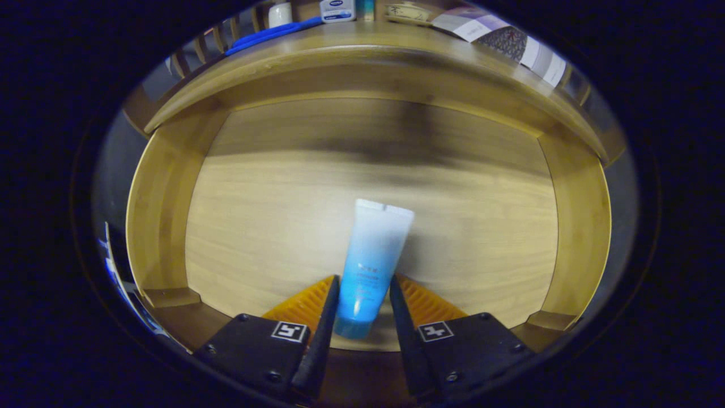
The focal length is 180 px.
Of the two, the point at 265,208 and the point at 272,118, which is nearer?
the point at 265,208

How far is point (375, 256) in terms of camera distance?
106mm

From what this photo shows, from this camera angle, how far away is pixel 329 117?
18.7cm

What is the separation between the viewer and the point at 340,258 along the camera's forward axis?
0.489 ft

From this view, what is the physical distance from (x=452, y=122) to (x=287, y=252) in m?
0.247

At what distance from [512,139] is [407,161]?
0.619ft

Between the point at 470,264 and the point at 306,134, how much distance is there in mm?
231

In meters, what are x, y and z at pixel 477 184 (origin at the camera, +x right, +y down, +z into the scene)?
(0.114, -0.026, 0.163)

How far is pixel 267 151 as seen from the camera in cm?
17.5

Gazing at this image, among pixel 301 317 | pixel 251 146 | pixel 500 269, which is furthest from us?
pixel 251 146

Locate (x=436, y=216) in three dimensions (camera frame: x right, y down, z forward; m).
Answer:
(0.063, 0.010, 0.156)

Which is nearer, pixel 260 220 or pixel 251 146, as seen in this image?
pixel 260 220

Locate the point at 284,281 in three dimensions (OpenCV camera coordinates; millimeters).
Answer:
(-76, 78, 141)

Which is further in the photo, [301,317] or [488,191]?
[488,191]

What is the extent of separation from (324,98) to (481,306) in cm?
33.8

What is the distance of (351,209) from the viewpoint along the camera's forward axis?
0.160 m

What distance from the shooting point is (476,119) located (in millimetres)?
190

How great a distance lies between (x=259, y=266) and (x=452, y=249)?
181mm

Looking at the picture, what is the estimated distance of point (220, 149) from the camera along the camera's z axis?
6.90 inches

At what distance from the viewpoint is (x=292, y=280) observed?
142 millimetres

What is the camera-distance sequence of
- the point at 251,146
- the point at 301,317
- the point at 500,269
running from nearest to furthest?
1. the point at 301,317
2. the point at 500,269
3. the point at 251,146

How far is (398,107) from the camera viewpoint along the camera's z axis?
18.9 cm

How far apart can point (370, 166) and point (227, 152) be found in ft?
0.622
